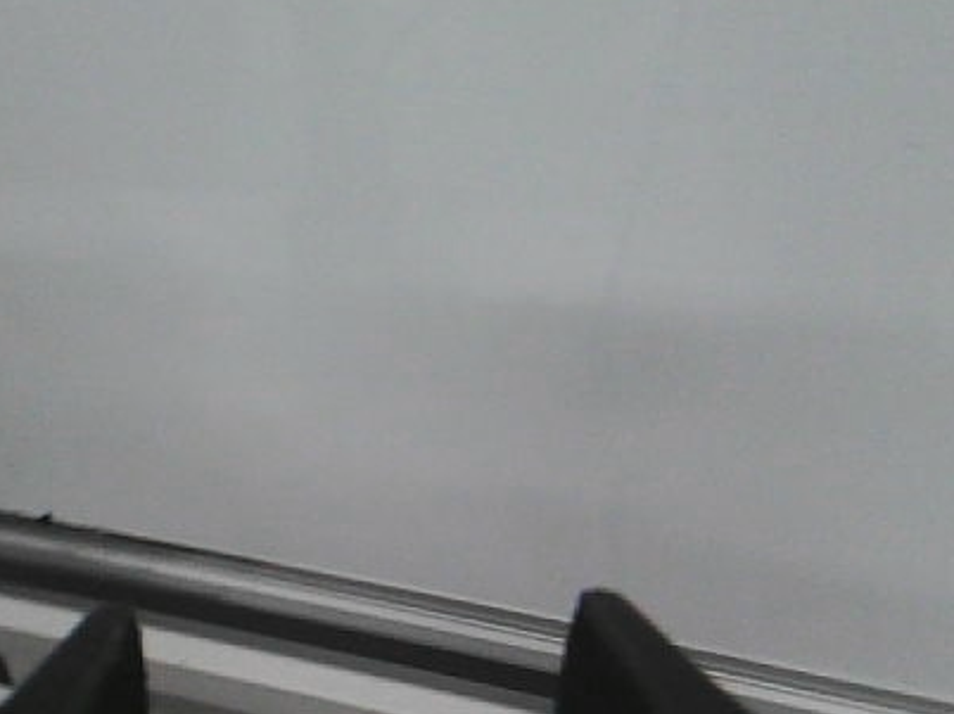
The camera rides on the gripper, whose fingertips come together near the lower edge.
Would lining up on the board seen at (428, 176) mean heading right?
Yep

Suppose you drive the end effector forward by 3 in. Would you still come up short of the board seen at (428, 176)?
Yep

